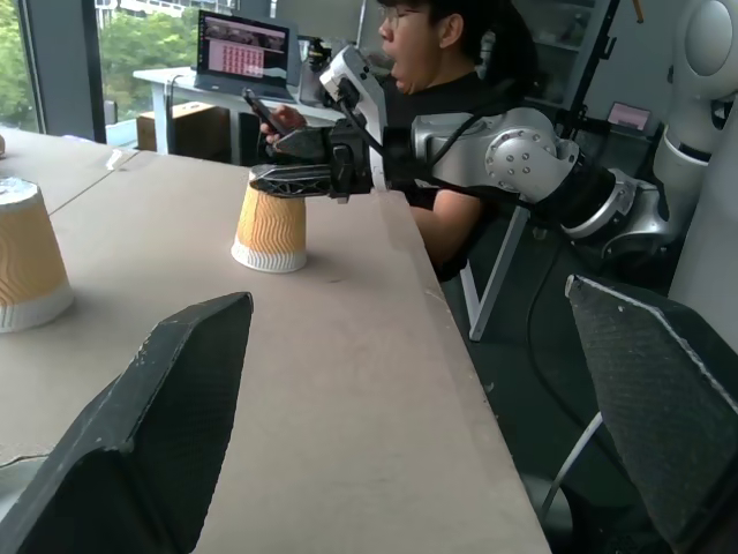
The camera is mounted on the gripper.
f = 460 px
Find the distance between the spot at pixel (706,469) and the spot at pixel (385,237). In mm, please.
Around 486mm, point to point.
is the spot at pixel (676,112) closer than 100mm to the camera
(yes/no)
no
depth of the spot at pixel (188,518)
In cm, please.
The spot at pixel (188,518) sits about 6.9cm away.
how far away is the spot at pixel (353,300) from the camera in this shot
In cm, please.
Somewhere near 40.3cm.
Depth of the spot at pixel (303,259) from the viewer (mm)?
The depth is 438mm.
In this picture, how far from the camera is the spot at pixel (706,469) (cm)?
I'd say 6.1cm.
